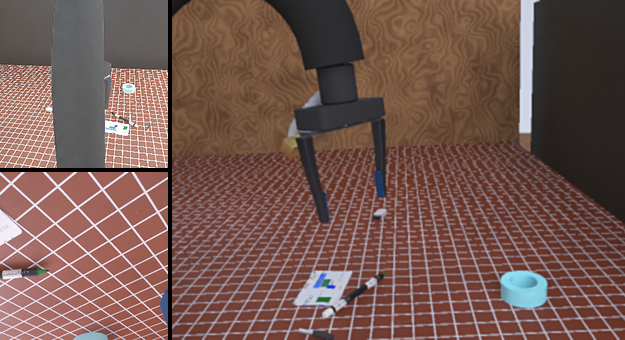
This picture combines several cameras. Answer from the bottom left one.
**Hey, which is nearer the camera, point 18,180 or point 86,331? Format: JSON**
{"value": "point 18,180"}

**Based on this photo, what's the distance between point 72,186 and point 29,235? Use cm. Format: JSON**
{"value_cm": 5.5}

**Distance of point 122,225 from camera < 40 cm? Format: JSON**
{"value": true}

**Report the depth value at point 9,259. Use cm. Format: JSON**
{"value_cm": 20.6}

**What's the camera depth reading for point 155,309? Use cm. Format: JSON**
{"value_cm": 29.3}

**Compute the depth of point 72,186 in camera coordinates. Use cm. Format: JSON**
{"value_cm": 16.1}

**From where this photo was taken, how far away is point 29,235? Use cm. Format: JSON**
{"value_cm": 18.8}

